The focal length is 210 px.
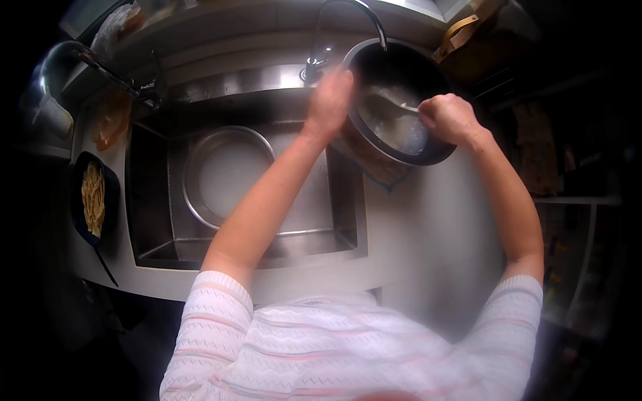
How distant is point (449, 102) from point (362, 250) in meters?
0.336

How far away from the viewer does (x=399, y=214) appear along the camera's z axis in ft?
1.421

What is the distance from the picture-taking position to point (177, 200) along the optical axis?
0.530 metres

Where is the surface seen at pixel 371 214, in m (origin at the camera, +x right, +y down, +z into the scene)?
(0.099, 0.045, 0.431)

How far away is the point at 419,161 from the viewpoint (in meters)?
0.276

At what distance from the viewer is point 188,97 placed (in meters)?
0.617

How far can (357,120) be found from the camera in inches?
10.41

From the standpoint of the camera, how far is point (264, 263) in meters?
0.387

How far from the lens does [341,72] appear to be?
0.825 feet

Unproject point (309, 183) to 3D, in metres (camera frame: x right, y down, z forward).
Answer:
(-0.044, -0.029, 0.599)

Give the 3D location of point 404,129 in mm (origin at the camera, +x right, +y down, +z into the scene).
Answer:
(165, -131, 389)

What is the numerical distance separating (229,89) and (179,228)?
52.1 centimetres

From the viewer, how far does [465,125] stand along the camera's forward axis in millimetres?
216

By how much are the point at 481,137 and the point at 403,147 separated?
0.637 feet

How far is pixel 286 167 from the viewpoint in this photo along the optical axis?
0.259 metres
